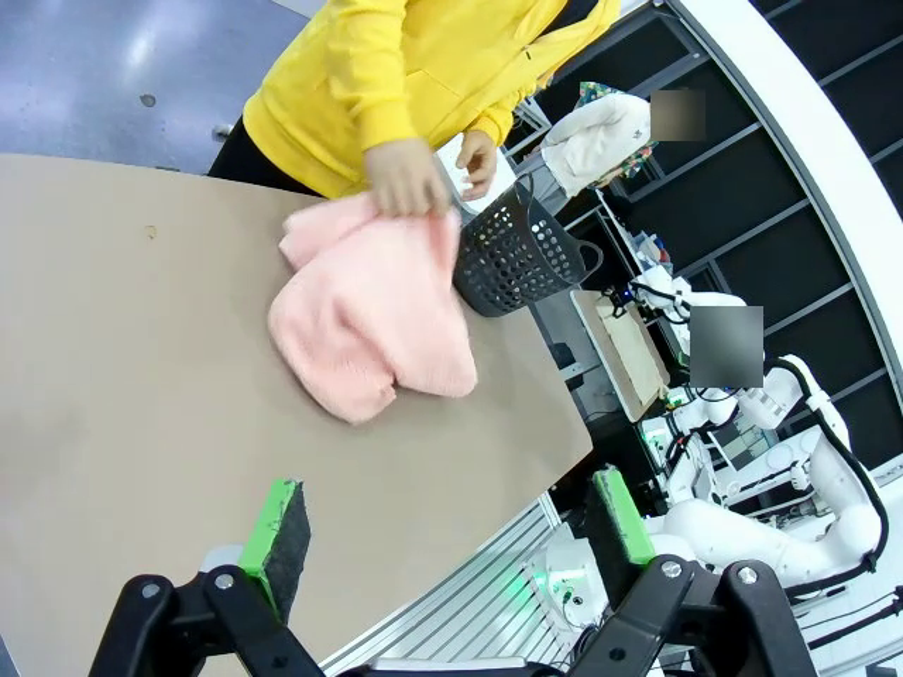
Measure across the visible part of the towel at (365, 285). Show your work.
Real size ≈ 28.9 cm
Opposite edges: (355, 196), (379, 411)
Apparent size = √((379 − 355)² + (411 − 196)²) = 216 px
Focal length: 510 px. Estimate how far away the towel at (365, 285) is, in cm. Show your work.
Distance from the camera = focal length × real size / apparent size = 510 × 28.9 / 216 = 68.2 cm
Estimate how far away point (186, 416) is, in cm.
44.9
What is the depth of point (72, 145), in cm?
131.9
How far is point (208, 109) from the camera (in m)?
1.952
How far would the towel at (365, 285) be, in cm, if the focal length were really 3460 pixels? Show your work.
Distance from the camera = focal length × real size / apparent size = 3460 × 28.9 / 216 = 462.9 cm
